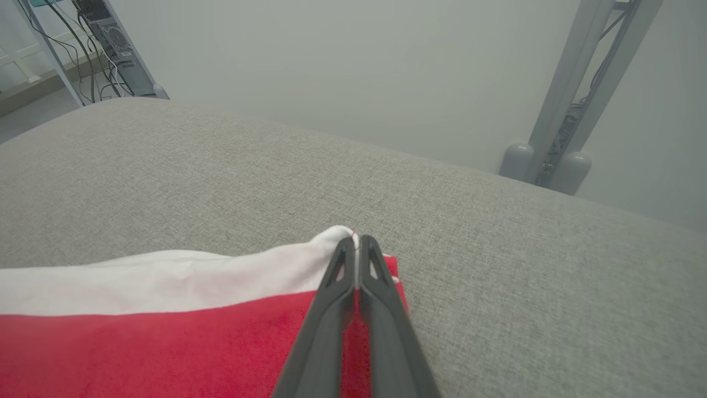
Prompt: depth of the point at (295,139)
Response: 27.0 centimeters

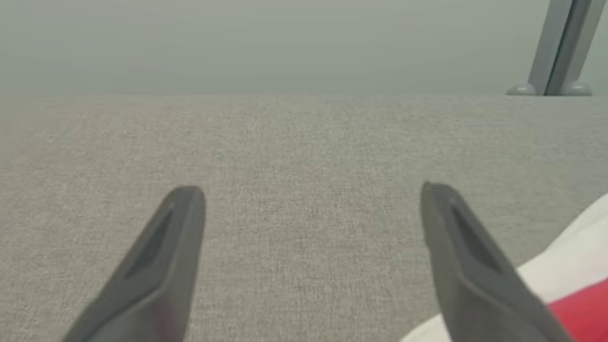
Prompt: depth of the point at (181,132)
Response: 33.2 centimeters

